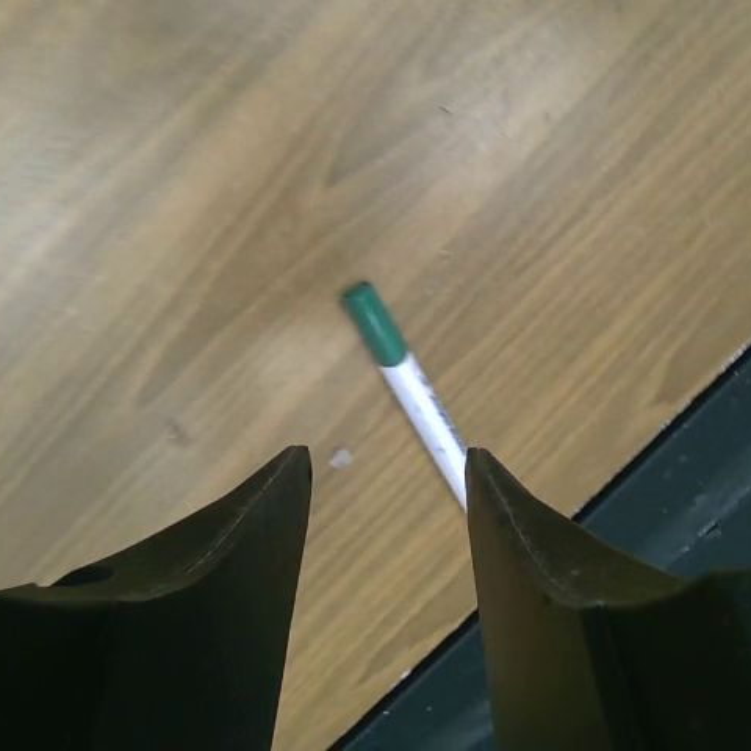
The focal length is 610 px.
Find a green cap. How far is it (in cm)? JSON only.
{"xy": [368, 312], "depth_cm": 21.2}
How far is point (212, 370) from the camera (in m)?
0.212
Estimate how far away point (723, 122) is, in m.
0.233
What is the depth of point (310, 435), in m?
0.232
